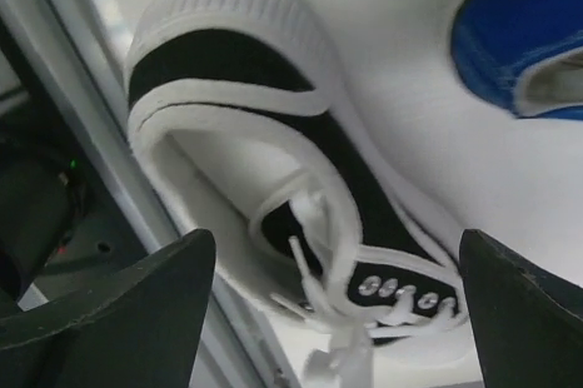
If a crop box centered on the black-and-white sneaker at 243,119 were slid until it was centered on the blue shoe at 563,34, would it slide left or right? Right
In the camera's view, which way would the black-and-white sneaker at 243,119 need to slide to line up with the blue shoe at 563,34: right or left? Right
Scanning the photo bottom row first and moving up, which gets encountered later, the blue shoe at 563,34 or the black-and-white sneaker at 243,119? The blue shoe
